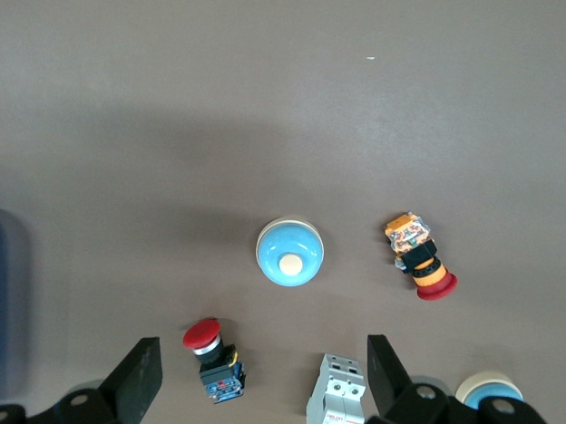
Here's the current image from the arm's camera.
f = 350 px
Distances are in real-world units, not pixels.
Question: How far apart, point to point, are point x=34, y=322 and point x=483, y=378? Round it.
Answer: Around 47 centimeters.

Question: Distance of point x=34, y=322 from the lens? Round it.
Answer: Looks like 37 centimeters.

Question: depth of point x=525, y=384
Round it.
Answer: It's 37 centimeters away.

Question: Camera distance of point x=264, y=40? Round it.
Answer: Maybe 30 centimeters.

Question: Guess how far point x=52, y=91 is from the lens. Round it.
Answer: Somewhere near 31 centimeters.

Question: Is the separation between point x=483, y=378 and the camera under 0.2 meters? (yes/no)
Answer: No

